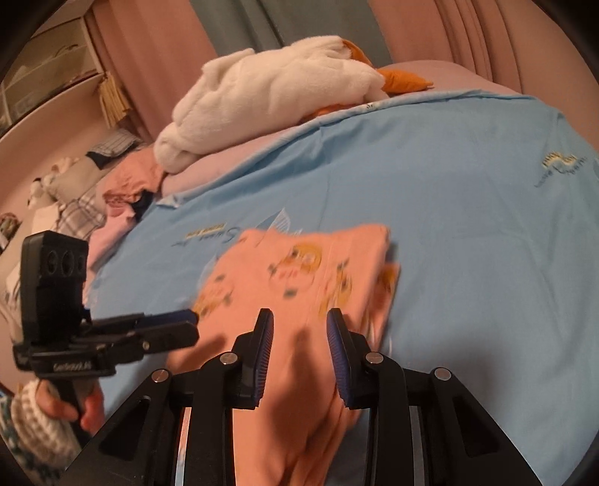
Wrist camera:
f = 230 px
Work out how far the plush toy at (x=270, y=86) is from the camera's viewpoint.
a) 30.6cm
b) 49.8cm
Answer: a) 30.6cm
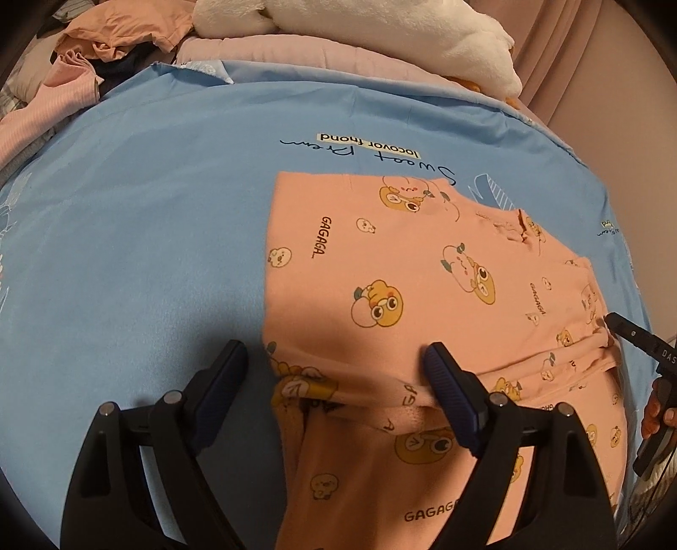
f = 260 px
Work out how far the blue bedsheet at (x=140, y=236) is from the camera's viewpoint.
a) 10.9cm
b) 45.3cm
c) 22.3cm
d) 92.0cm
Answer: a) 10.9cm
